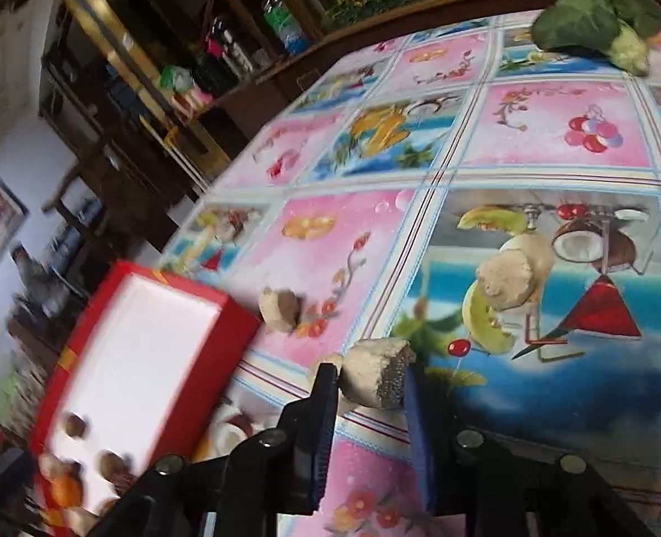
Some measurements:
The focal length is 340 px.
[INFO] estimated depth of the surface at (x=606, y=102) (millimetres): 166
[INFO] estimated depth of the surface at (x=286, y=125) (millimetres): 423
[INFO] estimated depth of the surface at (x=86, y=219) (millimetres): 3005
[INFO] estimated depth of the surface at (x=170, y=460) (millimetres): 69
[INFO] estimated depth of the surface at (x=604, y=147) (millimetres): 146
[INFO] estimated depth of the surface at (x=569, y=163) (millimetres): 154
